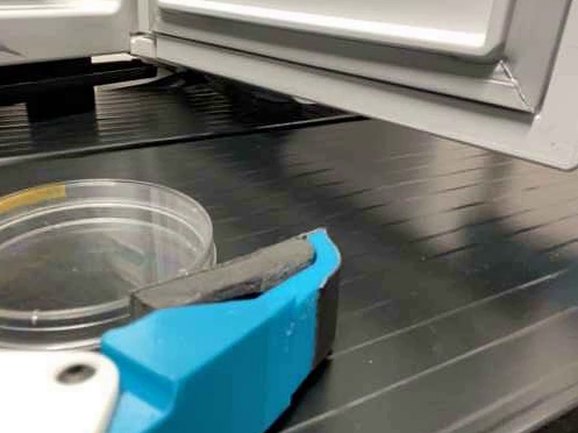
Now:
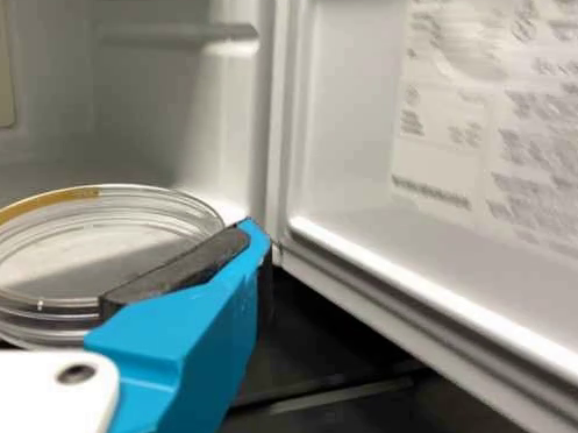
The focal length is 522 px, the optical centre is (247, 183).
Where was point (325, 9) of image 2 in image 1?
out of view
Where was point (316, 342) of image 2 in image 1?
[190, 113]
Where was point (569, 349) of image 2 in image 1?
[378, 16]
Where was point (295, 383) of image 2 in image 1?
[169, 132]
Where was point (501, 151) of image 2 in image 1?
out of view
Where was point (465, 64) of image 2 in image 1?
out of view
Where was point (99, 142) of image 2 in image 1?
out of view
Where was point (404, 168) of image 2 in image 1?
out of view
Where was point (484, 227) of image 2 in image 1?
out of view
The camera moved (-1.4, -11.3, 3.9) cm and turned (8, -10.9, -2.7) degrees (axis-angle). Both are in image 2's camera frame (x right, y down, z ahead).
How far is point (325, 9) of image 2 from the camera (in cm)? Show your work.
Match in image 1: out of view, so can't triangulate
Estimated depth ≈ 32.8 cm
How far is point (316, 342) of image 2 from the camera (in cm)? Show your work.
Match in image 1: (190, 113)
Lens distortion: small
Without the rotation = (190, 113) rotated by (-8, 10.9, 2.7) degrees = (291, 186)
Parallax in y = 186 - 342 = -156 px
Pixels from centre = 186 - 183 = 3 px
Depth = (focal length × move down - pixels from centre × move ahead) / parallax = (522 × (-11.3) - 3 × 3.9) / (-156) = (-5898.6 - 11.7) / (-156) = -5910.3 / (-156) = 37.9 cm
